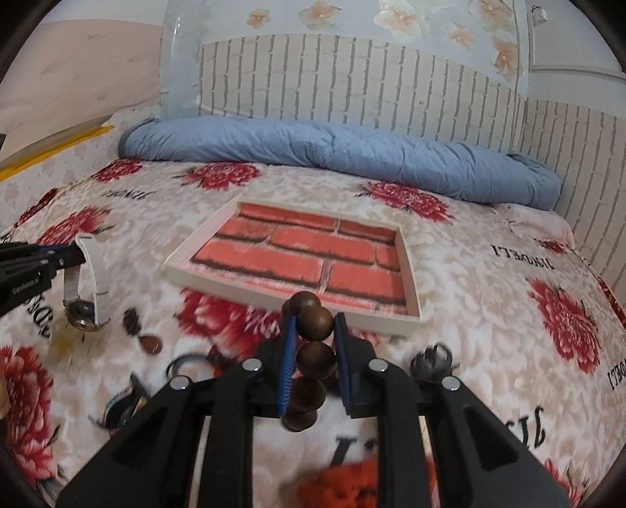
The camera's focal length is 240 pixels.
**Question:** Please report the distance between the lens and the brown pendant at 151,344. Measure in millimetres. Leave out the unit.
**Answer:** 213

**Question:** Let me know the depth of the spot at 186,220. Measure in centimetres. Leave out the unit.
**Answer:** 43.6

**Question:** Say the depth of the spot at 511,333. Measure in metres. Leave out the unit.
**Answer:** 0.265

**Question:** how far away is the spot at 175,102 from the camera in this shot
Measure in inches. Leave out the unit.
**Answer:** 40.5

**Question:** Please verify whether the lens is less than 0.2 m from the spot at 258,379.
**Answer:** yes

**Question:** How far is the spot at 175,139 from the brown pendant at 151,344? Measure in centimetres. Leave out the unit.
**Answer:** 89.1

